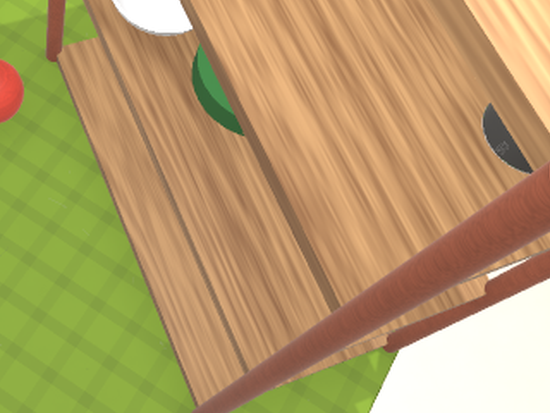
farther from viewpoint pixel (253,67) vs pixel (186,269) - pixel (186,269)
range to pixel (287,253) - 60.8 cm
farther item, pixel (79,78) vs pixel (299,329) - pixel (79,78)
